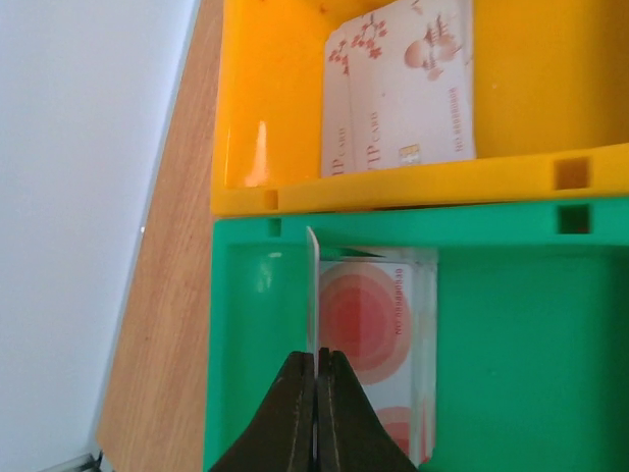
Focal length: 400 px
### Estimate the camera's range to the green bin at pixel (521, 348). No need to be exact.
158 mm or so.

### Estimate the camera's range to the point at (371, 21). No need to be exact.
186 mm or so.

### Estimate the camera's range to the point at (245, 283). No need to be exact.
158 mm or so.

